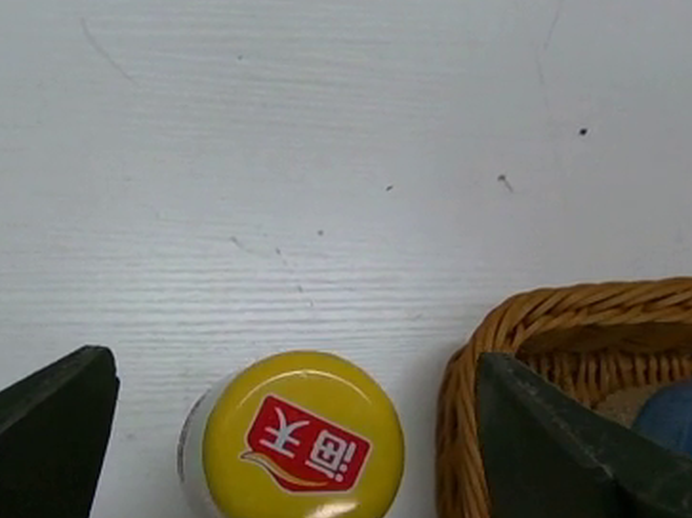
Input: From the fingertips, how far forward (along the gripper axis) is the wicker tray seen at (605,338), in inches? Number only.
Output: 3.5
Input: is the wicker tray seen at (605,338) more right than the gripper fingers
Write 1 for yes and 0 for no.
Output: 1
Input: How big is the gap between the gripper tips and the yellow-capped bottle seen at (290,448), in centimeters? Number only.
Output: 3.2
